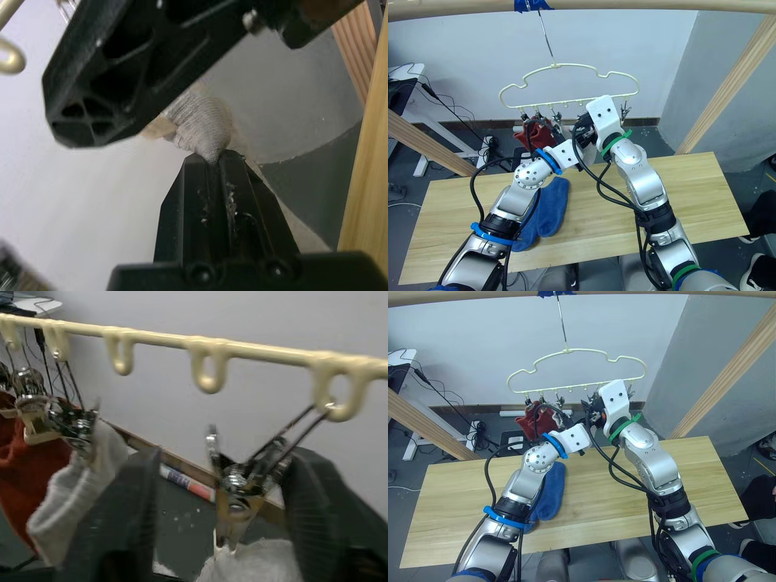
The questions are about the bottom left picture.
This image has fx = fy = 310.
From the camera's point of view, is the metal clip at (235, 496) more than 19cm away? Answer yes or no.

No.

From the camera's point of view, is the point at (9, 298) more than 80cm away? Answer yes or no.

Yes.

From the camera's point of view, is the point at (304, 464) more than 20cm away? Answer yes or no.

No.

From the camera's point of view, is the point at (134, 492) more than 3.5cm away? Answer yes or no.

Yes.

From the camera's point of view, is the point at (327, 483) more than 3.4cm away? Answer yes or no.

Yes.

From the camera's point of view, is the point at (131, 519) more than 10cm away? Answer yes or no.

No.

